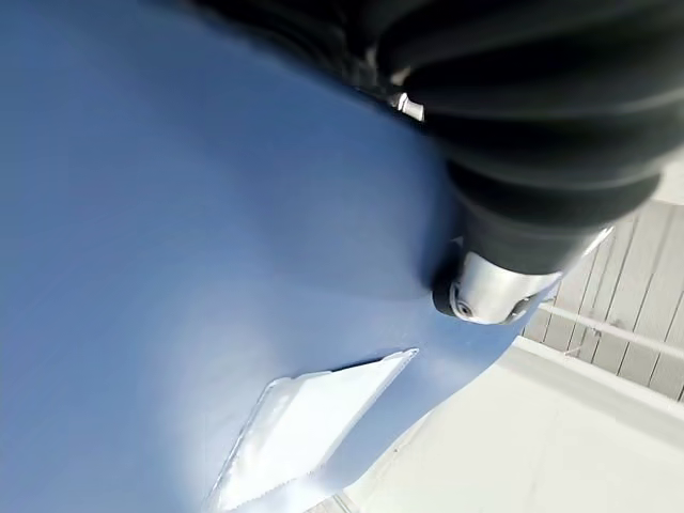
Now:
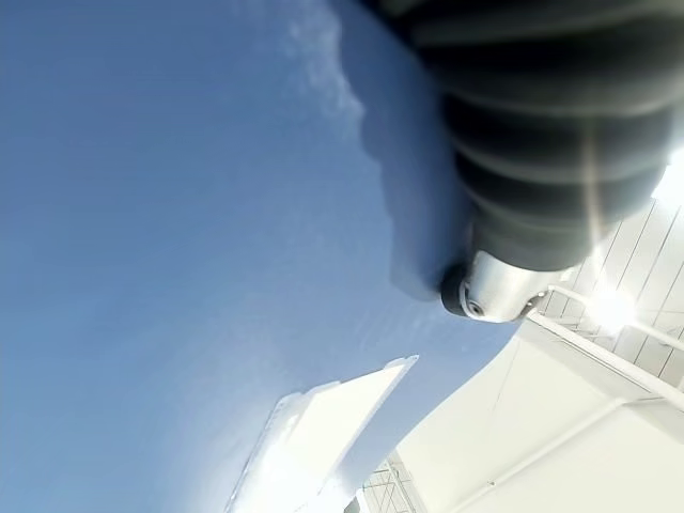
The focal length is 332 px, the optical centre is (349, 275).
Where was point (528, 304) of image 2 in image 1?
on the gripper
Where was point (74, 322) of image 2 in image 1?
out of view
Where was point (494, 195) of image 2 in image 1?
on the gripper
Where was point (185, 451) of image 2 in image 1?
out of view
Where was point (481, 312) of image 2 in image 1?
on the gripper
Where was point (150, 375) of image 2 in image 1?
out of view
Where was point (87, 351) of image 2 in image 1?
out of view
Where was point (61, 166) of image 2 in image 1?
out of view
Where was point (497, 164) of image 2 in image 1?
on the gripper
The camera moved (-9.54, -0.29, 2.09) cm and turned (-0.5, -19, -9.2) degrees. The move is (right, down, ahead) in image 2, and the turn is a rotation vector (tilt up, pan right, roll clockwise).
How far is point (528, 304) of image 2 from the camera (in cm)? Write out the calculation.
In image 1: it moves with the camera, so can't triangulate
Depth by eye ≈ 9.9 cm
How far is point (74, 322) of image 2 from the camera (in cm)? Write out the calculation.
In image 1: out of view, so can't triangulate
Depth by eye ≈ 6.5 cm
